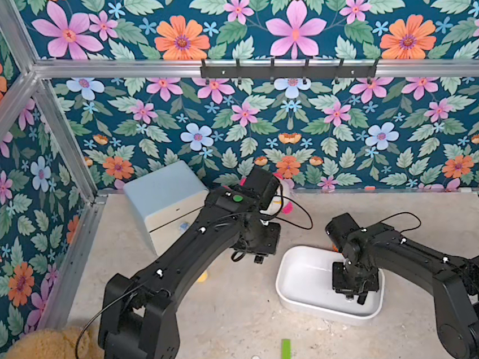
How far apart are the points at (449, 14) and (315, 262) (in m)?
0.62
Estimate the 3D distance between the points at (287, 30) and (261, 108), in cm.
21.1
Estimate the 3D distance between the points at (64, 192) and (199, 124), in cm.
42.6
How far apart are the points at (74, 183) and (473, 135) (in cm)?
112.8
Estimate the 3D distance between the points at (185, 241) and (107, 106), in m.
0.63
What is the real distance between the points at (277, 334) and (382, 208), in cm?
50.1
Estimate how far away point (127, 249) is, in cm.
111.6
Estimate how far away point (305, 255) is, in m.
1.02
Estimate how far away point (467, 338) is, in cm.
55.5
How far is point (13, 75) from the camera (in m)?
0.92
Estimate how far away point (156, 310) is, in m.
0.50
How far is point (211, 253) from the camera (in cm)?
60.8
